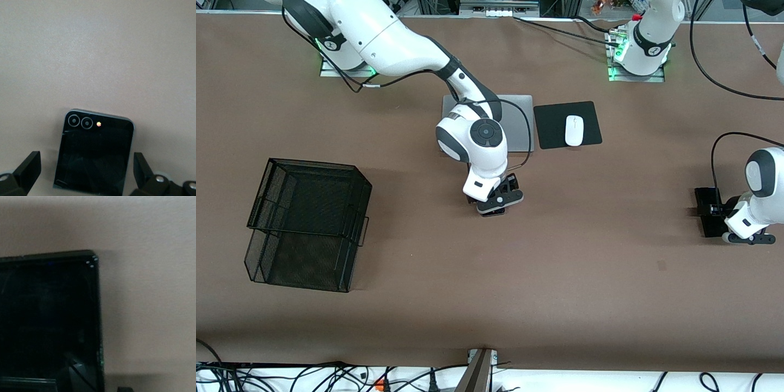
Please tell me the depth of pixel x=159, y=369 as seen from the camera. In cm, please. Roughly 15.3 centimeters
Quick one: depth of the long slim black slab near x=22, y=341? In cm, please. Roughly 12.6 centimeters
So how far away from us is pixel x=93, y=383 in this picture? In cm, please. Roughly 13.7 centimeters
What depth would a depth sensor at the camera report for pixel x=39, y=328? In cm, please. Roughly 12.5 centimeters
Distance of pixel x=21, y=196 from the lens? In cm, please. Roughly 11.4 centimeters
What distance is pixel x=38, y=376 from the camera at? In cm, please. Roughly 13.2 centimeters
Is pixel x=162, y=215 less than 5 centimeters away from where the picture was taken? No
